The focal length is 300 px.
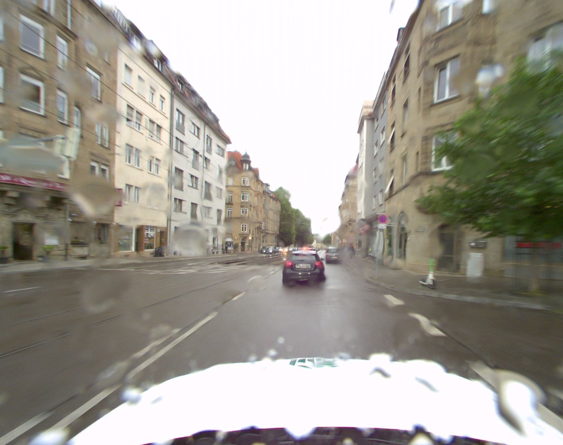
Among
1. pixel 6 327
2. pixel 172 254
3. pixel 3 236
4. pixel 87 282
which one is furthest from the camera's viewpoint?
pixel 172 254

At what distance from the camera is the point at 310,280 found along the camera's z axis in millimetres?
11494

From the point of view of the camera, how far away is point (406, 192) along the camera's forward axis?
1770cm

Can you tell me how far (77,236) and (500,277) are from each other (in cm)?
2735

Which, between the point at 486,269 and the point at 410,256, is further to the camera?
the point at 410,256

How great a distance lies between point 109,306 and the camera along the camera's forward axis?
7.74 meters

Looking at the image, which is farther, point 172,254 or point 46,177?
point 172,254

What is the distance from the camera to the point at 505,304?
7.12 m

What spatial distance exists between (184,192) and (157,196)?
535 centimetres

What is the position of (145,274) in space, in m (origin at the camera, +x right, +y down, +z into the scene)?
(-7.08, 2.75, 16.27)

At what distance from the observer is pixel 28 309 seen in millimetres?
7306

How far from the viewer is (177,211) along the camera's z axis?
3757 centimetres

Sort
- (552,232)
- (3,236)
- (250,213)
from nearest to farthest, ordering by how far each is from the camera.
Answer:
(552,232)
(3,236)
(250,213)

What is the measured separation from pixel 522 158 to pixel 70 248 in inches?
1037

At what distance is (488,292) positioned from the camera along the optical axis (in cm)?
852

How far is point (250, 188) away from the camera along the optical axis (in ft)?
227

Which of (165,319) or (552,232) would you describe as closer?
(165,319)

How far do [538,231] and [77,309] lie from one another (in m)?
11.7

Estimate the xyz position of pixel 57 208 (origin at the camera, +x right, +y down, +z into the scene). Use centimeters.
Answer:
(-1485, -83, 2156)

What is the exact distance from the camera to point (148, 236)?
1262 inches

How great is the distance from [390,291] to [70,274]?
15008mm

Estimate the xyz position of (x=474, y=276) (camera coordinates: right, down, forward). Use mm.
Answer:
(9049, 2507, 12934)

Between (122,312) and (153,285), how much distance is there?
512cm
